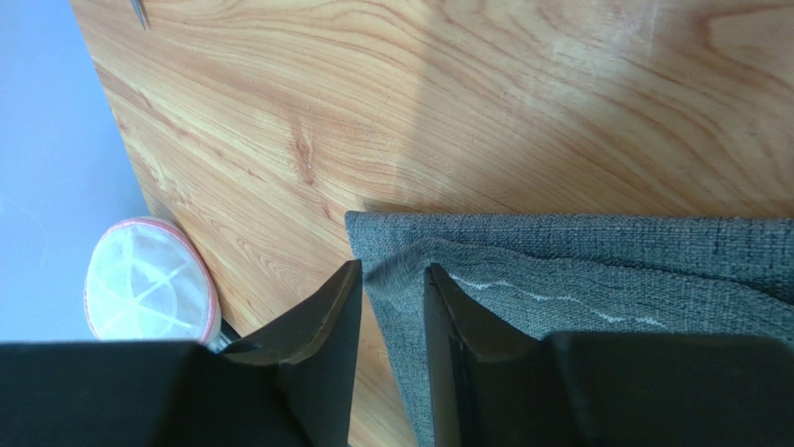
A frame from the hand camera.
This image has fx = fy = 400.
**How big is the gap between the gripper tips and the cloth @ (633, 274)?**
It measures 78 millimetres.

